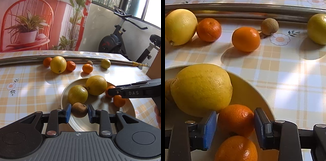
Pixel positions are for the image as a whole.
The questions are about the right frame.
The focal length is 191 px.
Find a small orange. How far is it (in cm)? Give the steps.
Pixel: (236, 120)
Opposite edges: (234, 134), (239, 104)
Apparent span = sqrt((239 - 234)^2 + (134 - 104)^2) = 30 px
True span: about 2.4 cm
Depth = focal length * true span / apparent span = 191 * 2.4 / 30 = 15.3 cm
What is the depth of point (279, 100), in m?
0.212
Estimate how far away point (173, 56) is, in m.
0.284
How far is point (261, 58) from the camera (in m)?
0.261
